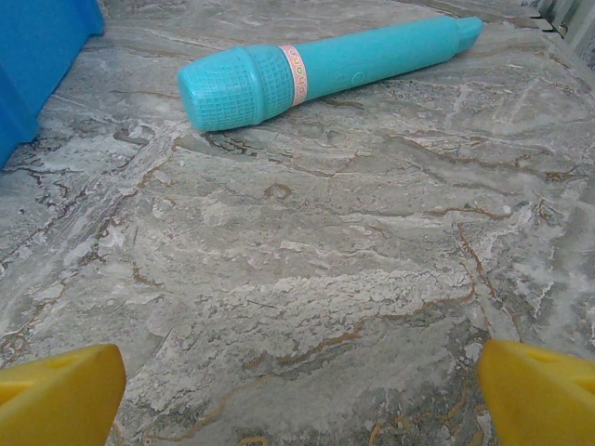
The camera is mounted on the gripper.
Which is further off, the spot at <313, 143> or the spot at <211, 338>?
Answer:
The spot at <313, 143>.
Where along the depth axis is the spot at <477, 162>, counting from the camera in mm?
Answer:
Approximately 216mm.
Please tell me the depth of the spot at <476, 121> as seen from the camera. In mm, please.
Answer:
Approximately 240mm.
